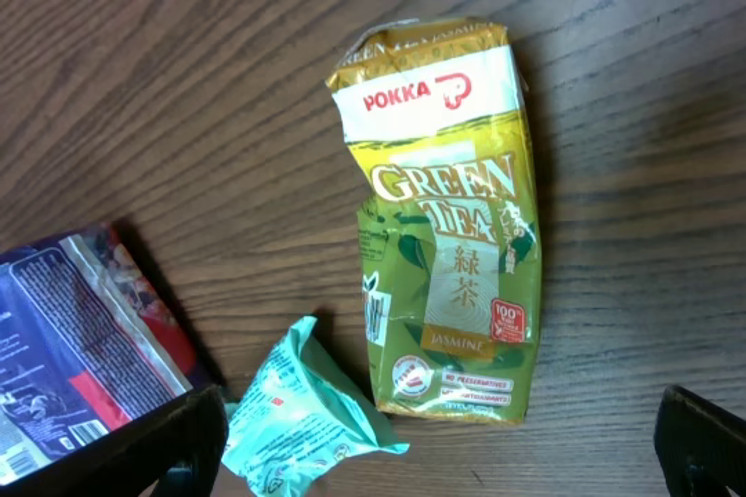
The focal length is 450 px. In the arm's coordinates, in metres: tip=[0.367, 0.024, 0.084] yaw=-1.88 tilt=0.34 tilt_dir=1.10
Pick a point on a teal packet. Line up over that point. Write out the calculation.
Teal packet: at (308, 423)
Going straight down, the gripper lands at: (499, 291)
Offset right in the picture ≈ -0.087 m
Offset up in the picture ≈ -0.087 m
Picture right, in the arm's axes = (cos(yaw), sin(yaw)) = (cos(-1.88), sin(-1.88)) = (-0.304, -0.953)
Picture up, in the arm's axes = (-sin(yaw), cos(yaw)) = (0.953, -0.304)
Move = offset right · picture right + offset up · picture up = -0.087 · (-0.304, -0.953) + (-0.087) · (0.953, -0.304) = (-0.056, 0.109) m
Goal = tip + move = (0.367, 0.024) + (-0.056, 0.109) = (0.311, 0.133) m
Distance to move = √((-0.056)² + 0.109²) = 0.123 m
Already lined up (within 0.02 m)? 0.123 ≥ 0.02, so no
